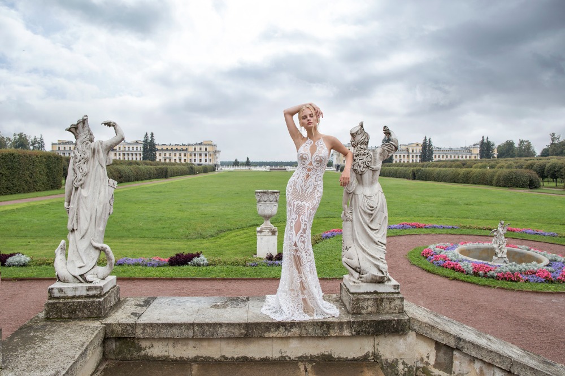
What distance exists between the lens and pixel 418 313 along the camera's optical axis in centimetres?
444

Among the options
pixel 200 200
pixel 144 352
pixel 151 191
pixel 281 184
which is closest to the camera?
pixel 144 352

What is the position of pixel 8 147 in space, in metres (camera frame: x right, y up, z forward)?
(-47.69, 7.12, 60.28)

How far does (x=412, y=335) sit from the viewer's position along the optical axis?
4207 millimetres

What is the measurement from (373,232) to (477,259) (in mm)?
6668

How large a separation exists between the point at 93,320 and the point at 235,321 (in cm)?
169

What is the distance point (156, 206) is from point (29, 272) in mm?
11744

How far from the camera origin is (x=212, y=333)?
3971 millimetres

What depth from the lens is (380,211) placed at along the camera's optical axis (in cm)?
440

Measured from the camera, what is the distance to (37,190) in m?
28.2

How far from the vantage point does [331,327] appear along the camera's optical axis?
4.04 metres

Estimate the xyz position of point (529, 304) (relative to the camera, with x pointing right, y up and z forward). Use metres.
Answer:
(4.84, -2.28, 6.79)

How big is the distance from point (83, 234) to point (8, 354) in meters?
1.39

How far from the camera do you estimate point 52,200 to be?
22.0 meters

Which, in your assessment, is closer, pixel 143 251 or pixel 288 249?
pixel 288 249

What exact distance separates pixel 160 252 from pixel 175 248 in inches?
22.5

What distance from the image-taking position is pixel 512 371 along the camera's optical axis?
3988 millimetres

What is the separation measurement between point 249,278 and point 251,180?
37829 millimetres

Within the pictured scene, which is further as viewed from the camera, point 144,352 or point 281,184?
point 281,184

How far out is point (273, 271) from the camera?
841 cm

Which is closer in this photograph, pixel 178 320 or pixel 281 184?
pixel 178 320

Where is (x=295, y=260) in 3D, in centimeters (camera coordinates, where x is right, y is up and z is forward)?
(16, -88, 421)

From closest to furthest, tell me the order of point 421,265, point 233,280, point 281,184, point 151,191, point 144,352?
point 144,352 < point 233,280 < point 421,265 < point 151,191 < point 281,184
